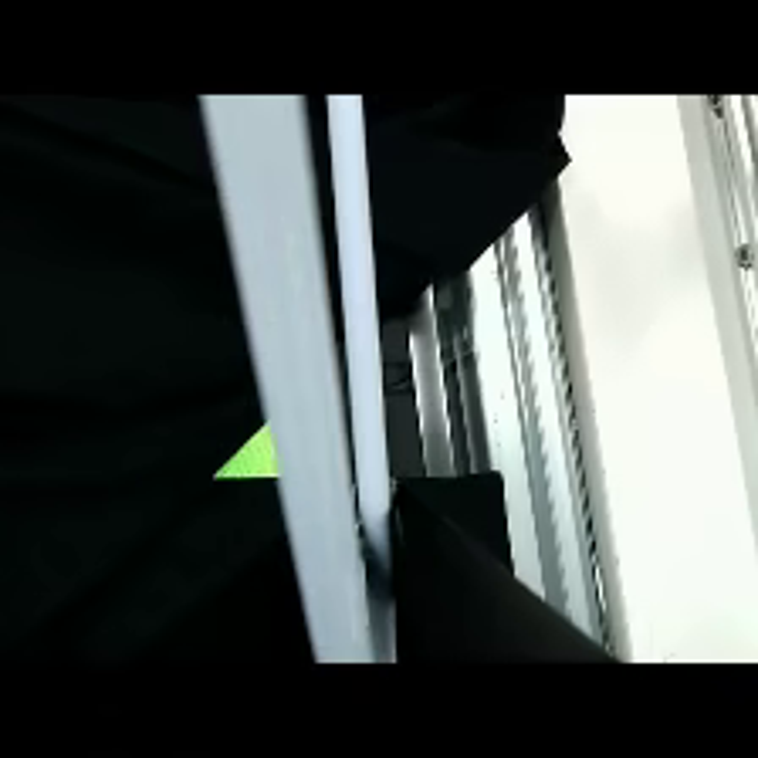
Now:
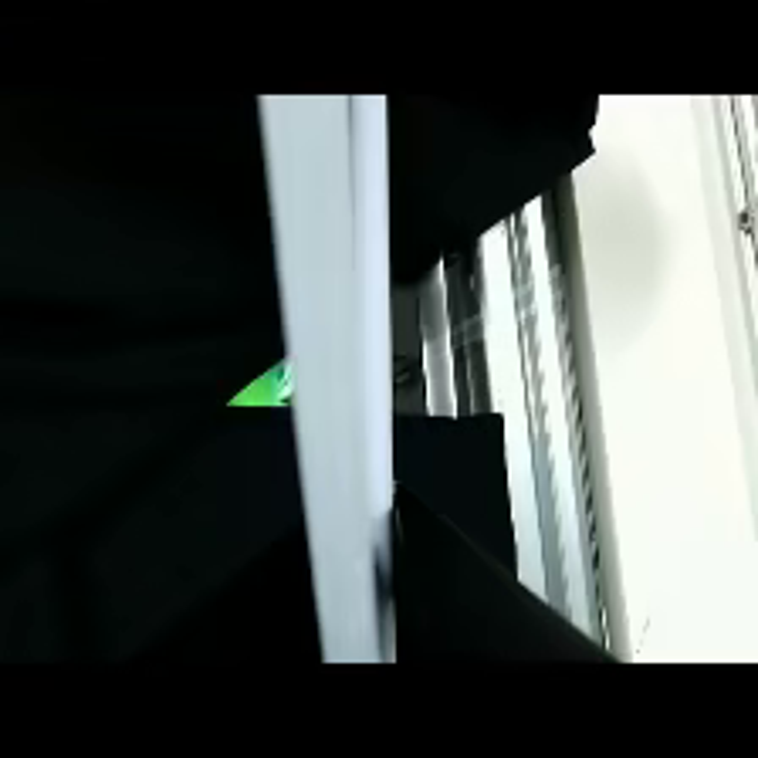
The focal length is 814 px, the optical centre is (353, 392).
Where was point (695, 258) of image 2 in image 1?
[692, 295]
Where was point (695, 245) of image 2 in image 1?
[691, 281]
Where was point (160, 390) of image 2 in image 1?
[143, 477]
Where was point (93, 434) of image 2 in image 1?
[75, 528]
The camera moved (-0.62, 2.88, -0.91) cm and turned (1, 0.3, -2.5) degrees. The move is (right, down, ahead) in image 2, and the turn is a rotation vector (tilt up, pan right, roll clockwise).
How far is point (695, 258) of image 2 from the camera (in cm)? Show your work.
Same point in image 1: (692, 295)
Lens distortion: small
Corrected for the turn = (692, 295) rotated by (-1, -0.3, 2.5) degrees = (690, 324)
Disparity in y = 324 - 258 = 66 px
Pixels from centre = 324 - 392 = -68 px
Depth = (focal length · move down - pixels from centre · move ahead) / disparity = (814 · 2.88 - (-68) · (-0.91)) / 66 = (2344.32 - 61.88) / 66 = 2282.44 / 66 = 34.6 cm
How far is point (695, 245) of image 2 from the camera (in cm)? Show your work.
Same point in image 1: (691, 281)
Lens distortion: small
Corrected for the turn = (691, 281) rotated by (-1, -0.3, 2.5) degrees = (690, 310)
Disparity in y = 310 - 245 = 65 px
Pixels from centre = 310 - 392 = -82 px
Depth = (focal length · move down - pixels from centre · move ahead) / disparity = (814 · 2.88 - (-82) · (-0.91)) / 65 = (2344.32 - 74.62) / 65 = 2269.7 / 65 = 34.9 cm
